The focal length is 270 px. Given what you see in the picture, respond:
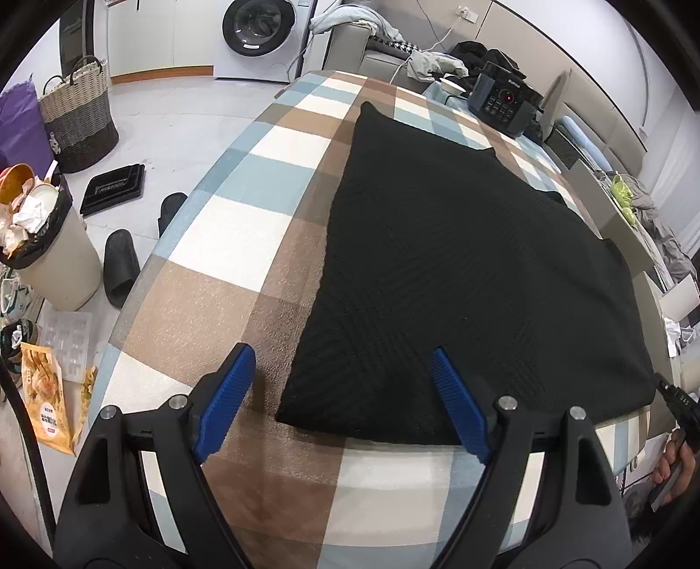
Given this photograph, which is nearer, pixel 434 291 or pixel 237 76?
pixel 434 291

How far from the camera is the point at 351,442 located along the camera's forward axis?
11.5 cm

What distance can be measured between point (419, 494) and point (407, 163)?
0.837 feet

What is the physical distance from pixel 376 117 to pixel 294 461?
327mm

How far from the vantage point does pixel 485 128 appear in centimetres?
46.8

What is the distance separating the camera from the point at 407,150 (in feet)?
0.808

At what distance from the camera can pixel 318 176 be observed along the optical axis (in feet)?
0.720

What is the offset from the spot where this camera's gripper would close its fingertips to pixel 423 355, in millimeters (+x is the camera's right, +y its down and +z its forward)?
(43, 9, 4)

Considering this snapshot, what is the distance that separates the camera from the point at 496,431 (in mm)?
61

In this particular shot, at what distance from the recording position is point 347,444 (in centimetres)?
11.4

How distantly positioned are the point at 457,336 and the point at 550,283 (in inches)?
5.81

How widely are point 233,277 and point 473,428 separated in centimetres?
14.1

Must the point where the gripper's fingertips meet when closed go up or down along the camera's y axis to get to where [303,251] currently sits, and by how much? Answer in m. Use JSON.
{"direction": "up", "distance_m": 0.049}

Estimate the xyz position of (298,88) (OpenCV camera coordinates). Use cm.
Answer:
(-7.0, -29.3, 34.6)

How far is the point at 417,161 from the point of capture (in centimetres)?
23.9

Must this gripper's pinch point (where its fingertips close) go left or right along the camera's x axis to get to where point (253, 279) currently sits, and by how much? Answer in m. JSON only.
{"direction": "left", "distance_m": 0.052}

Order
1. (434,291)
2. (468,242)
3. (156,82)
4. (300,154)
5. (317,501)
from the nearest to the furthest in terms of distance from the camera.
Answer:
(317,501) < (434,291) < (468,242) < (300,154) < (156,82)

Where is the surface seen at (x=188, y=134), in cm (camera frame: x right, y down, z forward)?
(-72.3, -65.2, 97.8)

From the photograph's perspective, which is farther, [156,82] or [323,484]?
[156,82]

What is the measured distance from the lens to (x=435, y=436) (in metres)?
0.111

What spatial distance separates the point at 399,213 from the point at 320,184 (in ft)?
0.236

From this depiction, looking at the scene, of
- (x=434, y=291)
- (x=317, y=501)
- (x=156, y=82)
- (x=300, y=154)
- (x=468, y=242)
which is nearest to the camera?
(x=317, y=501)

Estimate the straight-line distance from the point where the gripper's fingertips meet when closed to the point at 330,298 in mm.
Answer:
23

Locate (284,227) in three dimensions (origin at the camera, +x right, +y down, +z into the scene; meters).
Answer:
(-0.040, -0.032, 0.179)

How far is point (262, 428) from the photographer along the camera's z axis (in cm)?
10.9

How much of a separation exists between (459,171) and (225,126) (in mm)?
1217

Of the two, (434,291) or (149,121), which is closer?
(434,291)
